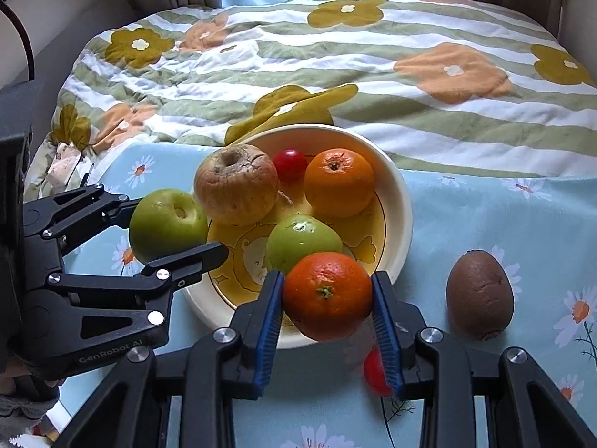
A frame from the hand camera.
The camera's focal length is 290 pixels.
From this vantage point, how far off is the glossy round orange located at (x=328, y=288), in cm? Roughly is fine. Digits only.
10
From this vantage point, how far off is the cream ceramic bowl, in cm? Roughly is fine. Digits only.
21
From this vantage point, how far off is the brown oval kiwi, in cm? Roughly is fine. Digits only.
17
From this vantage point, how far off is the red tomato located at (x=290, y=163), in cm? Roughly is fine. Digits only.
26
